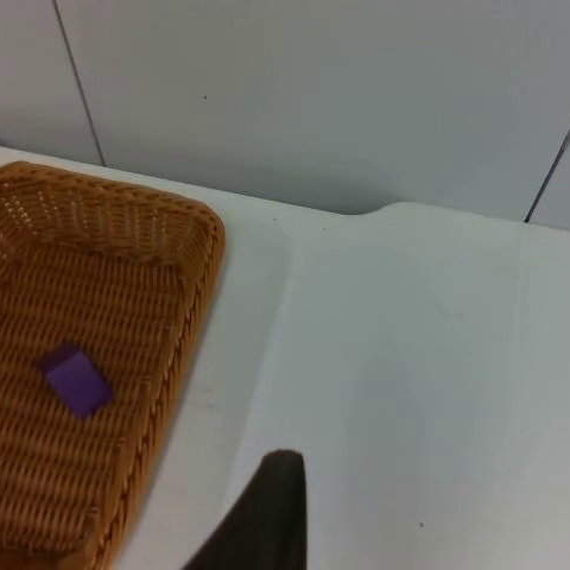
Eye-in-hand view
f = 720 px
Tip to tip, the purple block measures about 5.3cm.
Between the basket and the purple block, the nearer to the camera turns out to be the purple block.
